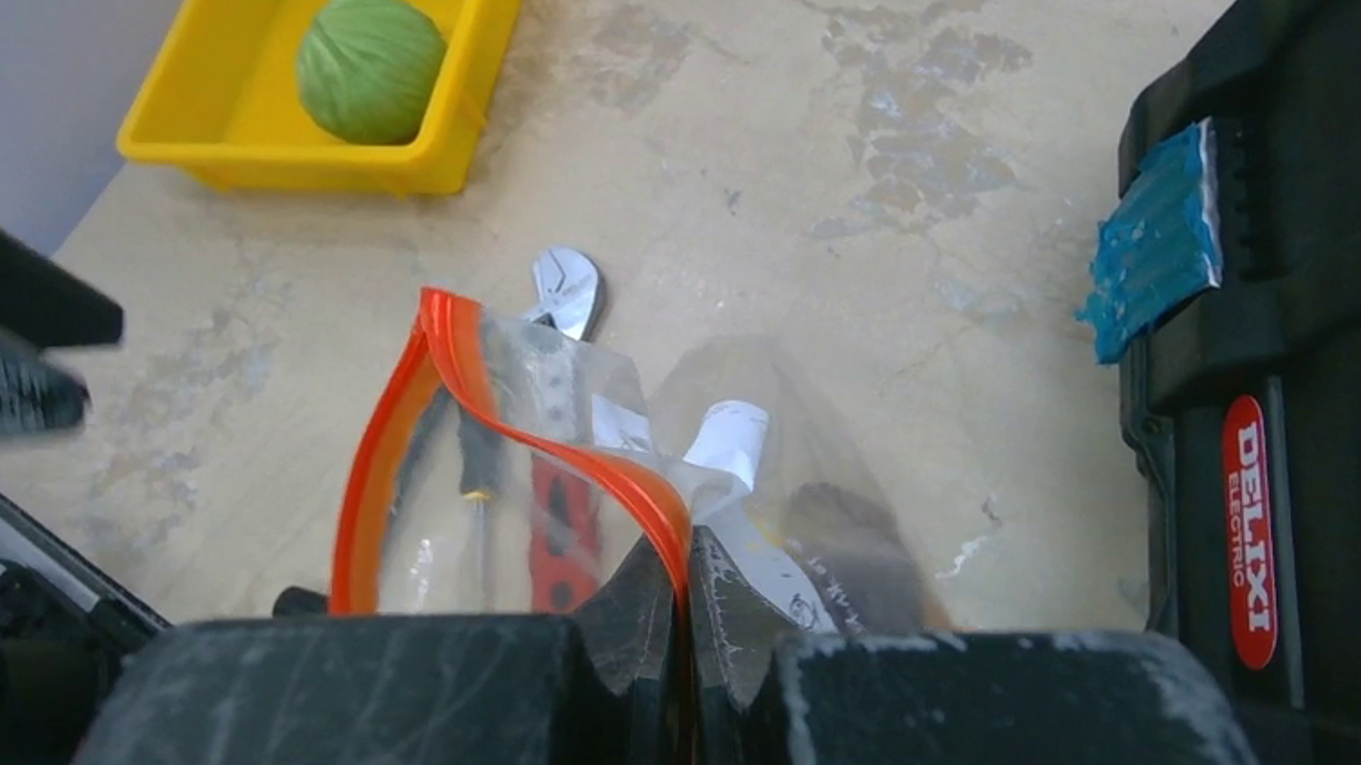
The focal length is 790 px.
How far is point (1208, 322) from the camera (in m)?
0.240
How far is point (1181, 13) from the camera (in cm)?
45.1
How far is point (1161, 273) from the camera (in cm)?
27.3
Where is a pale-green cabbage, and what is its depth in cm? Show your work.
Location: (372, 44)
Endpoints: (302, 45), (432, 90)
Size in the image = √((432 - 302)² + (90 - 45)²) = 138 px
Actual size ≈ 8.2 cm
Depth = focal length · actual size / size in the image = 790 · 8.2 / 138 = 46.9 cm
